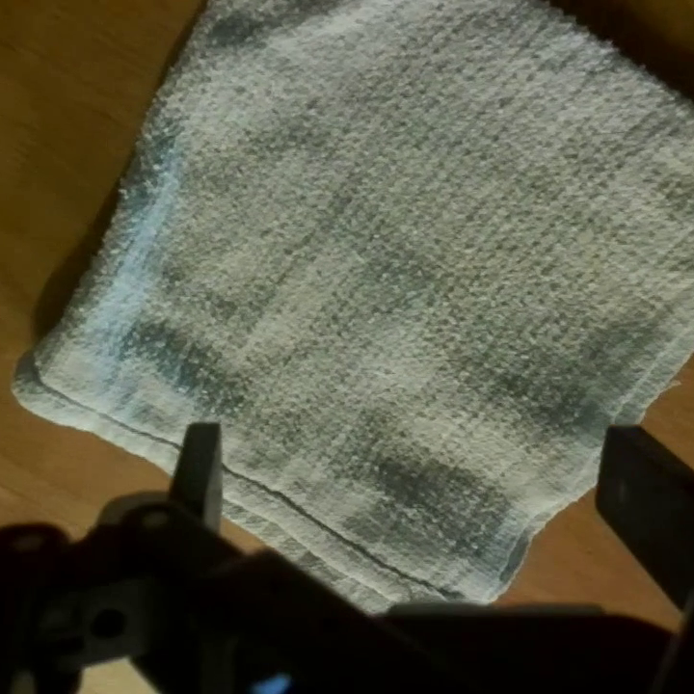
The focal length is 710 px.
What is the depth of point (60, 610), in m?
0.10
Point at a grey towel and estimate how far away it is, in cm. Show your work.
Position in the image: (445, 229)
Edge pixels: (147, 123), (641, 414)
Size in pixels = sqrt((641 - 147)^2 + (414 - 123)^2) = 573 px
Physical size: about 19.4 cm
Depth = focal length * physical size / size in pixels = 710 * 19.4 / 573 = 24.0 cm
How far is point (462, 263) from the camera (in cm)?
23.7
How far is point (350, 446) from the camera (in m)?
0.26
